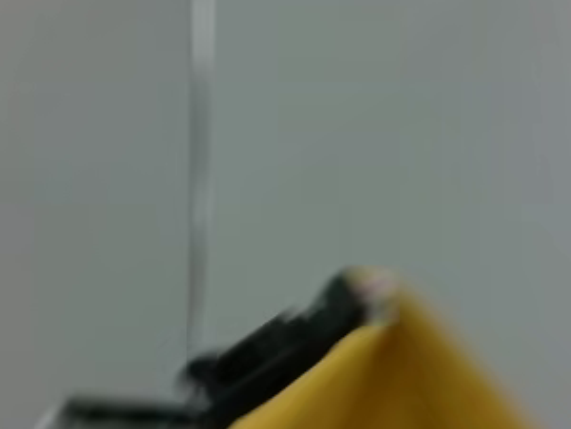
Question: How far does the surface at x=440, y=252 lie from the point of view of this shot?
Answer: Its depth is about 85.8 centimetres.

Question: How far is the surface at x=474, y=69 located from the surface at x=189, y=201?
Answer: Approximately 25.8 centimetres.

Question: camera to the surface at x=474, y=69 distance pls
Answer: I'd estimate 91.9 centimetres.

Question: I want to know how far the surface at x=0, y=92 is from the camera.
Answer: 82.9 centimetres from the camera.

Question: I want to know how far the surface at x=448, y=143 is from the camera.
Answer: That's 89.1 centimetres.

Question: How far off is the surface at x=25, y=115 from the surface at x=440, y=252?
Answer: Estimated: 31.7 centimetres.

